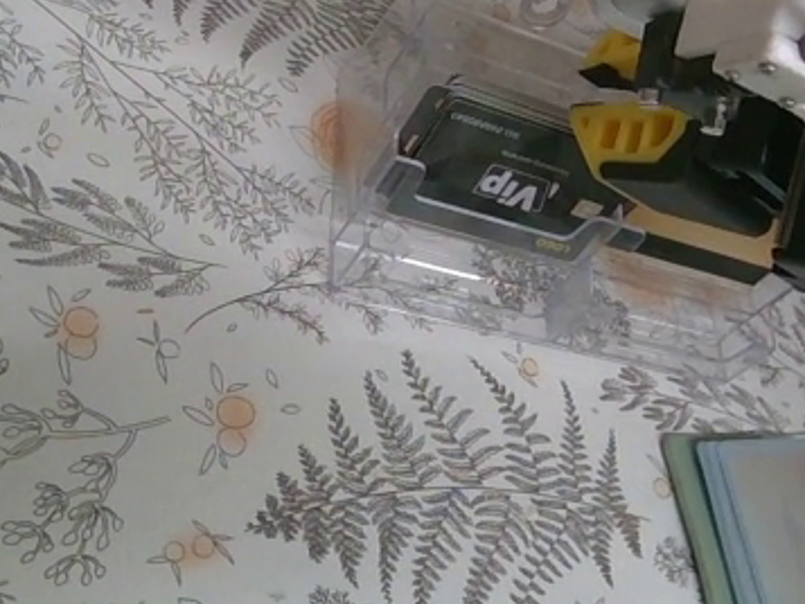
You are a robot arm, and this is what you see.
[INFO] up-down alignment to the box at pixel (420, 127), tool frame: 3.2 centimetres down
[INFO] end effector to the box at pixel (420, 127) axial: 21.3 centimetres
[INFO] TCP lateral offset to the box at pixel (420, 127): 1.5 centimetres to the right
